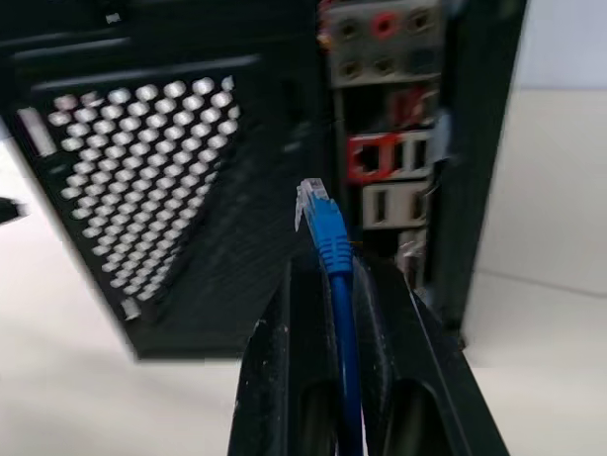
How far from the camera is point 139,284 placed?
19.2 centimetres

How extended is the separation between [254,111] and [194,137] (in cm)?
2.6

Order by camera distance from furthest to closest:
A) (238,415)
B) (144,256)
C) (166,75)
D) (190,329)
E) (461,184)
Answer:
(190,329) > (144,256) > (461,184) > (166,75) > (238,415)

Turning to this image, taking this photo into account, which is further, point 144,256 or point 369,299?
point 144,256

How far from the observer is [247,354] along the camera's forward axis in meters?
0.065

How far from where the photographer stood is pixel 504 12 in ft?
0.382

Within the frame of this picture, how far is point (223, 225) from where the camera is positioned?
0.555 feet

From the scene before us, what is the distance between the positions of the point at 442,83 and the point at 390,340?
0.103 metres

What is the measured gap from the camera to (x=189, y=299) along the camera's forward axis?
0.645ft

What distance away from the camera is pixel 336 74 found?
0.431 ft

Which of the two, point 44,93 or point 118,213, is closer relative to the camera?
point 44,93

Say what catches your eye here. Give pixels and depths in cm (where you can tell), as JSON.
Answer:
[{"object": "blue ethernet cable", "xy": [329, 240]}, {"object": "port", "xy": [368, 159], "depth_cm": 15.0}]

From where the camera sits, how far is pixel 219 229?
0.171 meters

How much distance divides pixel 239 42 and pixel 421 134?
7.1 centimetres

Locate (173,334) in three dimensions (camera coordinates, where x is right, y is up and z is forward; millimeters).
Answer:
(-71, -59, 213)

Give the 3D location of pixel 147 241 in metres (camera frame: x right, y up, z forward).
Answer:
(-0.071, -0.006, 0.176)

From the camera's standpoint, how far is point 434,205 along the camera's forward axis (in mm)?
160

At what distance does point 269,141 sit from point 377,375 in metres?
0.102
